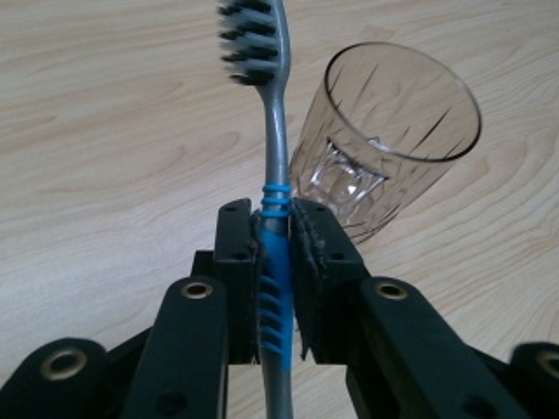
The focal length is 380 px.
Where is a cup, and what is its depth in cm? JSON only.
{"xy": [392, 126], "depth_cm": 22.3}
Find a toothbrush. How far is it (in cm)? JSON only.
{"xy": [255, 32], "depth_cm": 9.8}
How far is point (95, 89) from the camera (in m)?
0.28
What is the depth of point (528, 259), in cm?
26.6
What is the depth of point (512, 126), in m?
0.33
